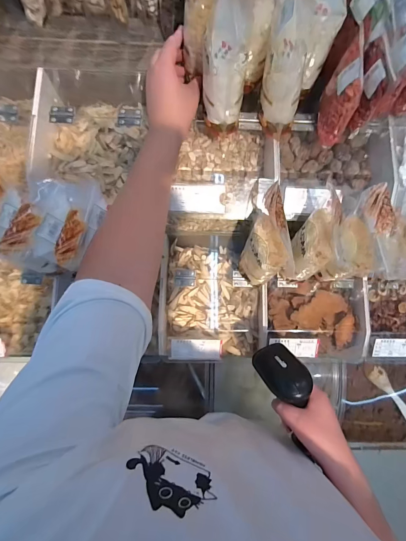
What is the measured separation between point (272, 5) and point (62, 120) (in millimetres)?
347

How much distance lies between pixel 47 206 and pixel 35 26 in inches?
14.11

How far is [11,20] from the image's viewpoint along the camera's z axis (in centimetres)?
56.9

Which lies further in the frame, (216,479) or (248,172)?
(248,172)

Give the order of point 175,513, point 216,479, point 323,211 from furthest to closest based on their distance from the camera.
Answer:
point 323,211
point 216,479
point 175,513

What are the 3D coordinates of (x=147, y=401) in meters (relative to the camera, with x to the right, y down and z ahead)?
(-0.159, 0.381, 0.842)

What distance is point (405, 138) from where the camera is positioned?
21.49 inches

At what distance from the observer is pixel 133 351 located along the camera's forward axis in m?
0.324

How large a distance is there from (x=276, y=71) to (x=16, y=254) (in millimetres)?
415

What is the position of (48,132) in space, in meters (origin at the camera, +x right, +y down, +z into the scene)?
(-0.264, -0.234, 0.552)

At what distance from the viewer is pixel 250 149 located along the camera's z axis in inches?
23.40

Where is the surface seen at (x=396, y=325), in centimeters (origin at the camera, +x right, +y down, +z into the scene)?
(41.3, 11.9, 61.2)

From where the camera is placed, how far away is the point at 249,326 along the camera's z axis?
23.57 inches

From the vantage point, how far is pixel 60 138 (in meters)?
0.574

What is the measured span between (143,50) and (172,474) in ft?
2.098

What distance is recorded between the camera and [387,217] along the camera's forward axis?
1.304ft

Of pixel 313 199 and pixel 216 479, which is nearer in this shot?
pixel 216 479

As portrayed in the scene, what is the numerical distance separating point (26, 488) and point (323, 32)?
0.573 metres

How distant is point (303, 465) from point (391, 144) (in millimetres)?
514

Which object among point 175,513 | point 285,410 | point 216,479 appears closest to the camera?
point 175,513

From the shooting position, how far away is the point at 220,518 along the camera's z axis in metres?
0.213

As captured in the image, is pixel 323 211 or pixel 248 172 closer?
pixel 323 211

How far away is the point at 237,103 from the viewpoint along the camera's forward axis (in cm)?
46.3
